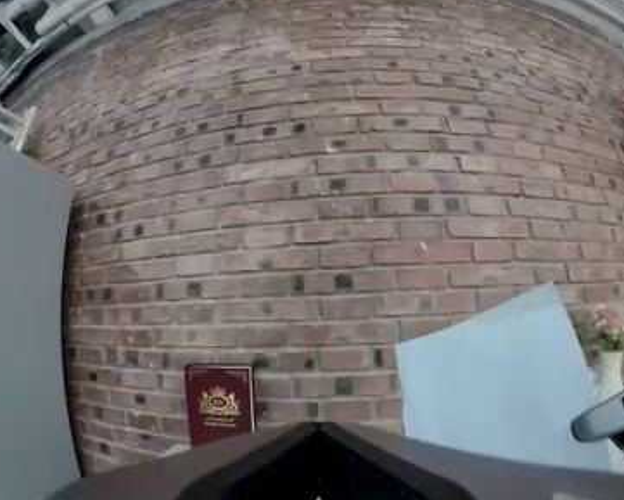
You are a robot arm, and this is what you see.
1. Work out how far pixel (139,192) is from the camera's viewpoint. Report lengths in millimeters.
Around 678 millimeters
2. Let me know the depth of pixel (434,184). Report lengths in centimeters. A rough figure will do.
Around 60 centimeters
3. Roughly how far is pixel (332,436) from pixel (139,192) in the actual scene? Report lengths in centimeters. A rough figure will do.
Around 82 centimeters
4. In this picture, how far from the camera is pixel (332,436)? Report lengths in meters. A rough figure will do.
Around 0.08 meters
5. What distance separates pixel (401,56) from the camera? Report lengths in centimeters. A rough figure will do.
Around 71 centimeters
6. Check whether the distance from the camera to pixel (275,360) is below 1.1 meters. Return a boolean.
True
